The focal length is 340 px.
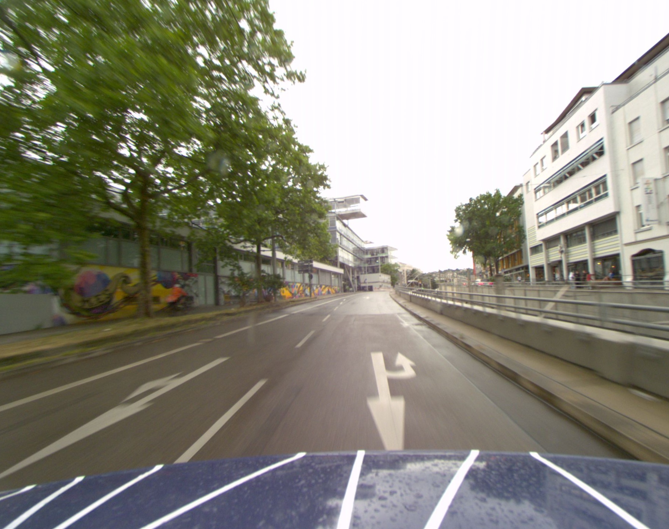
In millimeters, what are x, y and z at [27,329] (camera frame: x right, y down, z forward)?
(-13400, 2918, 15930)

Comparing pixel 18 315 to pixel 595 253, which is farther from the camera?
pixel 595 253

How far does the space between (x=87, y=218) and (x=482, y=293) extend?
31558 mm

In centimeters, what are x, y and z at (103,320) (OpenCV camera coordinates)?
(-1219, 305, 1896)

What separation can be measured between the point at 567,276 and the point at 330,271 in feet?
115

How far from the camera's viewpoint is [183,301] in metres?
20.3

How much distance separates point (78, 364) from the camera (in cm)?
853

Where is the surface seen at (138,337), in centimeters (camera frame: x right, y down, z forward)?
(-625, 240, 1133)

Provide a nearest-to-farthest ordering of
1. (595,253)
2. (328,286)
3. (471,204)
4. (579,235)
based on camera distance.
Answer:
(595,253), (579,235), (328,286), (471,204)

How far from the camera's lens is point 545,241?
4144 centimetres

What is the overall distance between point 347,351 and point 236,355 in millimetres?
2831

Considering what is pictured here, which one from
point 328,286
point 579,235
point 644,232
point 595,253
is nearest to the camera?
point 644,232

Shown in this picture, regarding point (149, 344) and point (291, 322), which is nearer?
point (149, 344)

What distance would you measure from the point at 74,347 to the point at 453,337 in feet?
33.0

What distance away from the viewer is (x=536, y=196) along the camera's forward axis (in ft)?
139

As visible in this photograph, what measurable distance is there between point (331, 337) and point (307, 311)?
34.8 ft

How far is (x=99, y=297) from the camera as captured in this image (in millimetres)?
18900

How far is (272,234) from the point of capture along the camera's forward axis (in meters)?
27.7

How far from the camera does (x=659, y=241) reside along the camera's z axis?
76.7 ft

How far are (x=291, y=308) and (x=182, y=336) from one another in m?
12.1

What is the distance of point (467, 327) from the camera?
10202mm

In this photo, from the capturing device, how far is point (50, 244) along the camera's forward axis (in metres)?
8.93

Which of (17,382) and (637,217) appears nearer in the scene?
(17,382)
